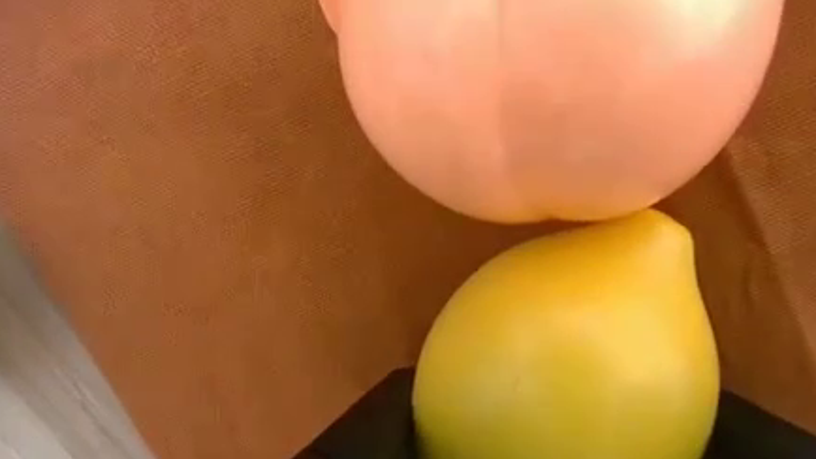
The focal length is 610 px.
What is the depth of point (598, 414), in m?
0.08
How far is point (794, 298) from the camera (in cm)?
10.6
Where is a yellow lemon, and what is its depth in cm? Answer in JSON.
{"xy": [563, 397], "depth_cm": 7.9}
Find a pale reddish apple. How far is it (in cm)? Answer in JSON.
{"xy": [548, 68], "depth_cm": 6.5}
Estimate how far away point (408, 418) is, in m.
0.09
